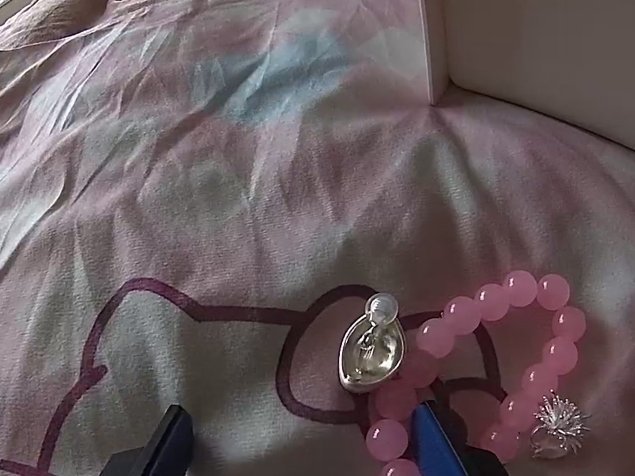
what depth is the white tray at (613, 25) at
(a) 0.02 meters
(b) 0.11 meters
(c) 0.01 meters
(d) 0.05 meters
(b)

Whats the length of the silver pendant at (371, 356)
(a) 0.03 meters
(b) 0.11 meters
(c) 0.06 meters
(a)

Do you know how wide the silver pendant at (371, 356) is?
0.02 meters.

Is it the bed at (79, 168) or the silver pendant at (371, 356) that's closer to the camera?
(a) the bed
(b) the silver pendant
(b)

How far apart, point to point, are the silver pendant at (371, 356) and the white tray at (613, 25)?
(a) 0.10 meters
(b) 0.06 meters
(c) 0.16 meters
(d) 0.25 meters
(c)

